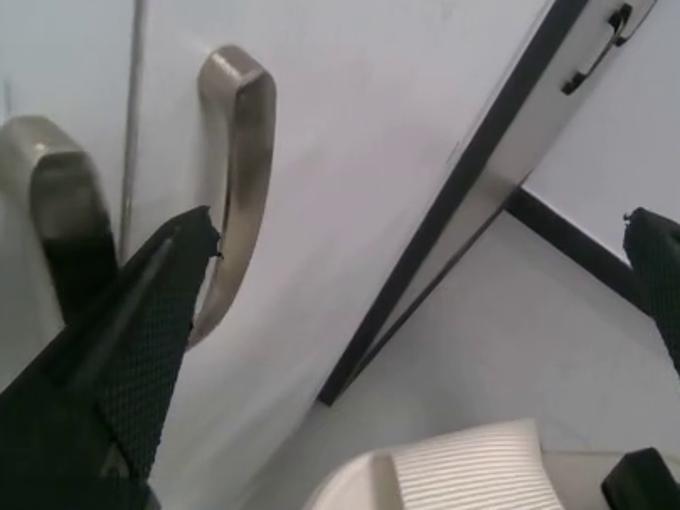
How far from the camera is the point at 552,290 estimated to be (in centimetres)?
139.7

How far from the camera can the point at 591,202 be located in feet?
4.567

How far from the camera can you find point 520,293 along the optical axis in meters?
1.364

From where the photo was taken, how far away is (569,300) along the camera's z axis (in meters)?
1.380

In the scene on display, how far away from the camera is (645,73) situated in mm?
1177

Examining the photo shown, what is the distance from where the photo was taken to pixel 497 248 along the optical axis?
1465 millimetres

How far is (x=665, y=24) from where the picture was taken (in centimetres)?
110.5

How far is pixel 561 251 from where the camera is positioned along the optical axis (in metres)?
1.546
